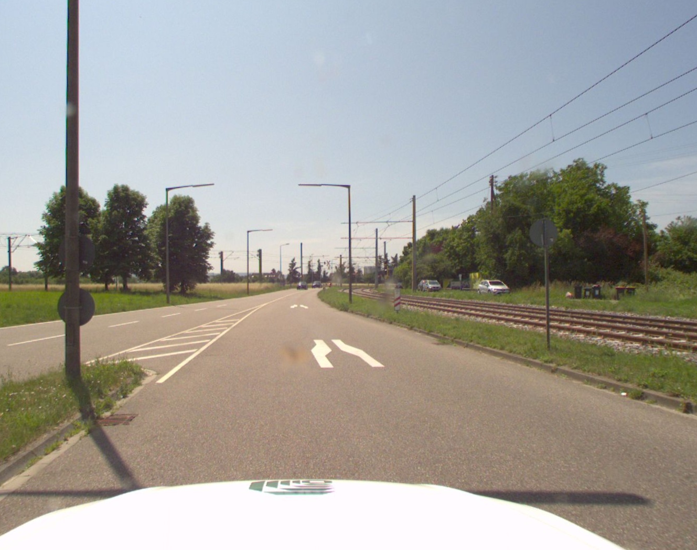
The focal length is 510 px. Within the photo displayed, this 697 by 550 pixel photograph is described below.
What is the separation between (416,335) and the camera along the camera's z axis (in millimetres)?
16319

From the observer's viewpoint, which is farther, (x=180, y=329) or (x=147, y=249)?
(x=147, y=249)

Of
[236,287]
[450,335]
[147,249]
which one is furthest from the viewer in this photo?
[236,287]

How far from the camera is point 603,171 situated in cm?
5631

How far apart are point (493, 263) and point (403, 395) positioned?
46624mm

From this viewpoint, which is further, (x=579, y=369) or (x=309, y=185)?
(x=309, y=185)

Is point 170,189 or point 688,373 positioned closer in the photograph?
point 688,373

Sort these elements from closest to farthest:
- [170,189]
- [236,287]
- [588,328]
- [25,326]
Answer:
1. [588,328]
2. [25,326]
3. [170,189]
4. [236,287]

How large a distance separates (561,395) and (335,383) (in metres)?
3.21

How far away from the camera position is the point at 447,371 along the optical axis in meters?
9.36

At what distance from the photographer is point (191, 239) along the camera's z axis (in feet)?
172

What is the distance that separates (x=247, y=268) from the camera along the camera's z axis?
67136mm

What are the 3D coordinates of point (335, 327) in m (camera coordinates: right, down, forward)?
(-0.58, 1.94, 19.24)

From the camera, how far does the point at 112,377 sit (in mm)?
7362

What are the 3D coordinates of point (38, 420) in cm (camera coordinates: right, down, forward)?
(-327, 151, 493)

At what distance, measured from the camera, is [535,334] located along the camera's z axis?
13.1m

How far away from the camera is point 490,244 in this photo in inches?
2017

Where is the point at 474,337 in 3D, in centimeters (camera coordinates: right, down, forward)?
(311, 158, 1347)

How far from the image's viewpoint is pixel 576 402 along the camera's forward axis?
7.00 meters

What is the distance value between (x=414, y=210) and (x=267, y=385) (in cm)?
4732

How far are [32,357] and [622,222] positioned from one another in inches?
2330

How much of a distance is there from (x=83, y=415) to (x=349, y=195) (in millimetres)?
32722

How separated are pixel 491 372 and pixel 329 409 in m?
4.00
